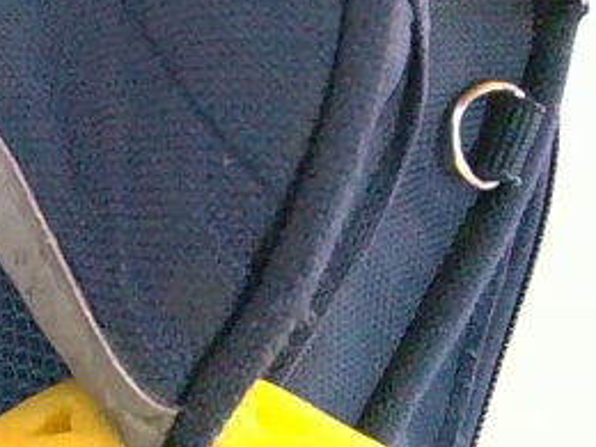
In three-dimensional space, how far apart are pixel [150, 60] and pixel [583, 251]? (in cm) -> ~22.5 centimeters
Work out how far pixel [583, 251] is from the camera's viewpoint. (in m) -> ~0.295 meters
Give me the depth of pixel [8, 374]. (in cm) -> ~11.8 centimeters
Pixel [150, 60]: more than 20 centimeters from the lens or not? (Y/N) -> N
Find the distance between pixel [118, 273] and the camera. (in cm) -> ~9.0 centimeters
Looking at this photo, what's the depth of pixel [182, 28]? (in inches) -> ~3.7 inches
